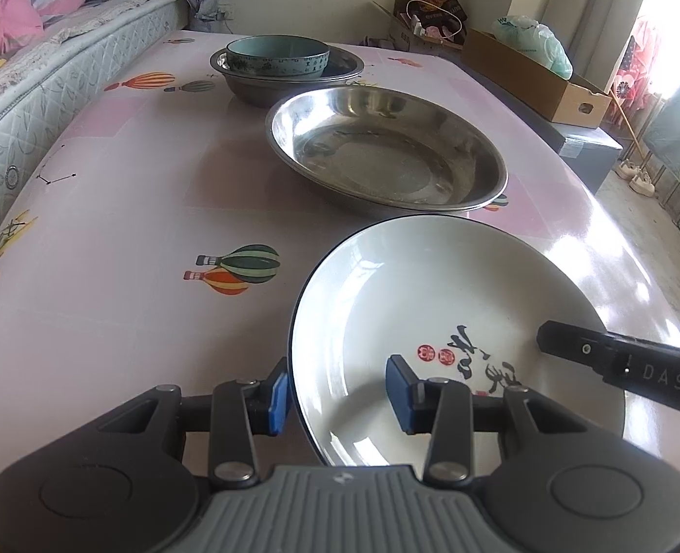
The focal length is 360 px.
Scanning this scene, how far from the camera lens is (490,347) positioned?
7.32 inches

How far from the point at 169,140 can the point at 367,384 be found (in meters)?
0.273

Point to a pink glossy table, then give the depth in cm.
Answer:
(108, 221), 21.7 cm

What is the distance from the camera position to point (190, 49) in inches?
18.54

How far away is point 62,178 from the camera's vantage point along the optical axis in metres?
0.237

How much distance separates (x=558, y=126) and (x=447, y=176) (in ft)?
2.204

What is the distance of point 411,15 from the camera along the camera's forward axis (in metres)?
1.381

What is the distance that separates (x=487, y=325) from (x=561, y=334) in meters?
0.044

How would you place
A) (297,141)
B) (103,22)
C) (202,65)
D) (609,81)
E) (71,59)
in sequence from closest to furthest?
(297,141)
(202,65)
(71,59)
(103,22)
(609,81)

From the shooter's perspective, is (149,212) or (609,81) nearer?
(149,212)

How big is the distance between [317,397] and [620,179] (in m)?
2.335

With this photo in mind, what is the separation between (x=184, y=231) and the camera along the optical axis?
8.70 inches

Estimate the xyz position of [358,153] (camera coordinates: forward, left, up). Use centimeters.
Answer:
(30.0, -1.5, 10.5)

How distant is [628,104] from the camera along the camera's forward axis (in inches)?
65.73

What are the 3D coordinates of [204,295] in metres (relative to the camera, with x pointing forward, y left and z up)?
(0.194, 0.075, -0.010)

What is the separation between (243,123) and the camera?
321 millimetres

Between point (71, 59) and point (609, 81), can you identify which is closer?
point (71, 59)

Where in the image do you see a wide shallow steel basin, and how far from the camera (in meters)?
[386,148], 0.312 meters

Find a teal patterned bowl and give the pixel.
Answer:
(277, 57)

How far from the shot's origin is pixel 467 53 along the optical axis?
883 mm
